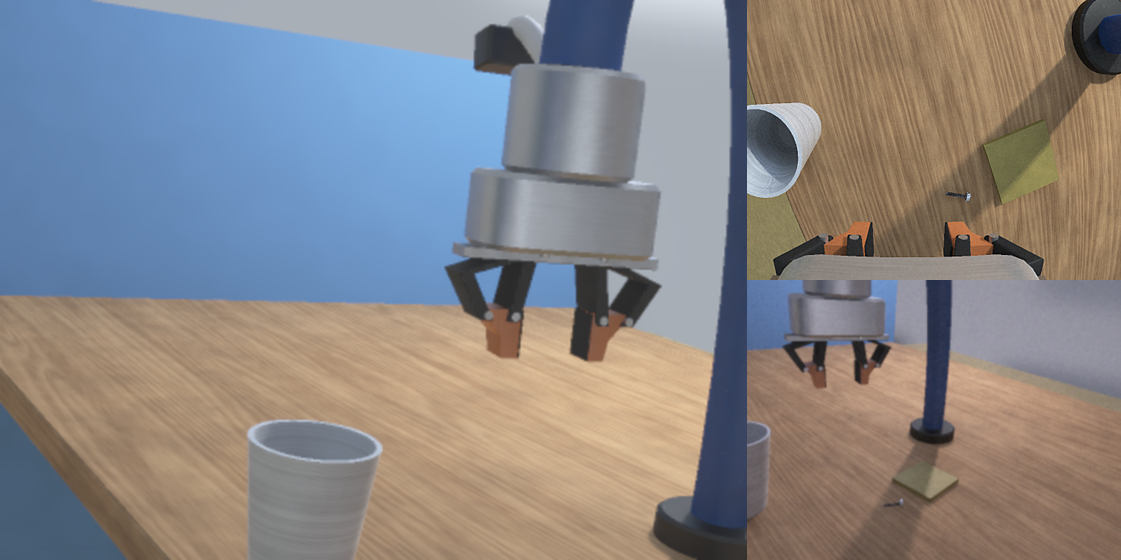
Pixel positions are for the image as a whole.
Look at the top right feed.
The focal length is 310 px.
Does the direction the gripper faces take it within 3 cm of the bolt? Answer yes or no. no
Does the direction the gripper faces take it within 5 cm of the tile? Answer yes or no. no
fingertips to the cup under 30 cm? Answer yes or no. yes
